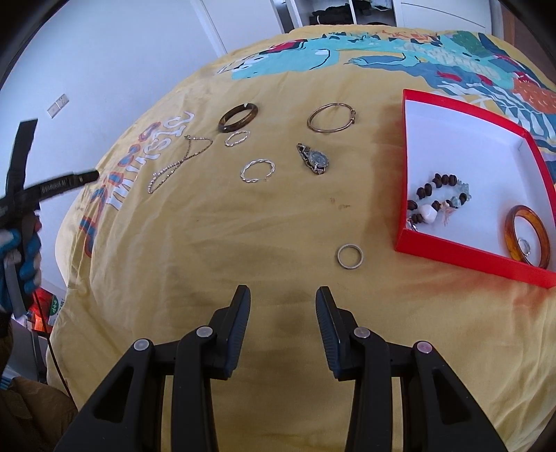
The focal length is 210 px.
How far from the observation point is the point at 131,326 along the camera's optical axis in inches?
6.77

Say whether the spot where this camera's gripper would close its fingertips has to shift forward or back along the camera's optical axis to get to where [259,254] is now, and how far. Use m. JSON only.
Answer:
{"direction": "forward", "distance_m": 0.052}

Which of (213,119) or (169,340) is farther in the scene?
(213,119)

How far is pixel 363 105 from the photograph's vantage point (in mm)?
249

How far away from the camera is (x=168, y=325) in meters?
0.165

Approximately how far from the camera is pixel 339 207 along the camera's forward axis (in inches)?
7.22

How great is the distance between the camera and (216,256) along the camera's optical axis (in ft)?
0.626

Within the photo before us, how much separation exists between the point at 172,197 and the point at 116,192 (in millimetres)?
209

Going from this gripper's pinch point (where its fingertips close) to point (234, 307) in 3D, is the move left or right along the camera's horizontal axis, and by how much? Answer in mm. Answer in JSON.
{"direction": "left", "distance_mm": 24}

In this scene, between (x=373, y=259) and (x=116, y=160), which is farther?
(x=116, y=160)

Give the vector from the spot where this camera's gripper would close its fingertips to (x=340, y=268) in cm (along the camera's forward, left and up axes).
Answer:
(2.8, -4.3, 1.3)

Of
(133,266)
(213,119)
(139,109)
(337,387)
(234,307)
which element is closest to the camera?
(234,307)

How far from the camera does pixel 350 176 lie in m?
0.198

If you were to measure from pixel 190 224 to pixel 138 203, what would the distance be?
0.458 feet

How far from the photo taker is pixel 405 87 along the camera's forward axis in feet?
0.807

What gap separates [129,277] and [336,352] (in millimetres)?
246

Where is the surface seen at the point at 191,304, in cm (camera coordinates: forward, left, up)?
(17.1, 8.1, -5.9)

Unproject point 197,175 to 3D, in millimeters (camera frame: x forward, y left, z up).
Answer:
(263, 114, 83)

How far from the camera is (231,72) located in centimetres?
52.3

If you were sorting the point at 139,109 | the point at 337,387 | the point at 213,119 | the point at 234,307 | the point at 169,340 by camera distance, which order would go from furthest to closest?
the point at 139,109, the point at 213,119, the point at 169,340, the point at 337,387, the point at 234,307

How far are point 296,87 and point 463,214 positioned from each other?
0.341 m

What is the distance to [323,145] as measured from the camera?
0.769 ft

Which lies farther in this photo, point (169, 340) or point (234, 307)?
point (169, 340)

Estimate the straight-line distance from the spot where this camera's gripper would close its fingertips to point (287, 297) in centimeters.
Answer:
2.9

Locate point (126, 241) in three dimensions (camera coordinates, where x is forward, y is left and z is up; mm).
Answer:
(239, 216, -6)

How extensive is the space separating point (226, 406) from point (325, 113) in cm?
35.3

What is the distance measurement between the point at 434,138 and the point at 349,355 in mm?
251
